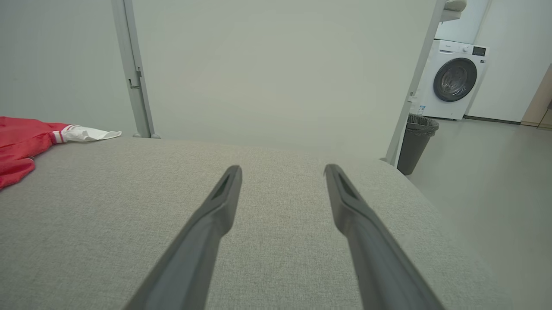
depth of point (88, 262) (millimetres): 222
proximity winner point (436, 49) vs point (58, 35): point (58, 35)
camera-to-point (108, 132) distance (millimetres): 527
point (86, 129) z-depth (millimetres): 473
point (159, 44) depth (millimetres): 689
